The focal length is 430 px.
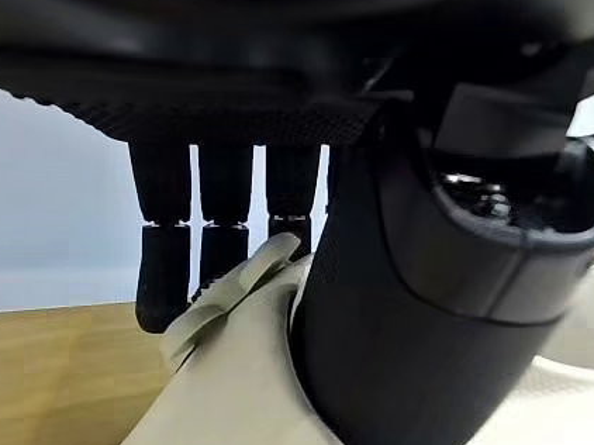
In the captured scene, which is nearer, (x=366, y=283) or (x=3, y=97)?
(x=366, y=283)

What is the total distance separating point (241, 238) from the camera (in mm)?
147

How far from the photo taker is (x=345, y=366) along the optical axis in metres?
0.077

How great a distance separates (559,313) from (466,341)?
0.014 metres

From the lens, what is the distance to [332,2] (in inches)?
1.97

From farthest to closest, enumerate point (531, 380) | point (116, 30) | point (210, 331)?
point (531, 380) > point (210, 331) > point (116, 30)

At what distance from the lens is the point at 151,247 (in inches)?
5.41

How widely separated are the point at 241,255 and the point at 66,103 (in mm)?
85

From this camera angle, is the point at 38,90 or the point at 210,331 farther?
the point at 210,331

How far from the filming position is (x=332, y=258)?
2.90 inches

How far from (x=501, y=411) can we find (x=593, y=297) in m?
0.102

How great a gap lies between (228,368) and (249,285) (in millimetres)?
25

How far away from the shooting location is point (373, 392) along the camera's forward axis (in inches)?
2.97

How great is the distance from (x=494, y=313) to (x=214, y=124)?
58mm

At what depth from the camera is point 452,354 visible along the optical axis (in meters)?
0.068

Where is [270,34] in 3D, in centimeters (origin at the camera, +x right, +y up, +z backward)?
(-0.3, 2.3, -5.3)

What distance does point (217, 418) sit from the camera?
0.305 feet

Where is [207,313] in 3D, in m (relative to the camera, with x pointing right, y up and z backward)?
(-0.025, -0.025, -0.114)

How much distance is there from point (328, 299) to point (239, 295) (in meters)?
0.044

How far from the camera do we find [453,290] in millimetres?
63

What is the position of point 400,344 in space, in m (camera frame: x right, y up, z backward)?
(0.016, -0.020, -0.070)

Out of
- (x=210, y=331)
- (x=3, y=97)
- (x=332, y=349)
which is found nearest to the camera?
(x=332, y=349)

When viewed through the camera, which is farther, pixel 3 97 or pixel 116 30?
pixel 3 97
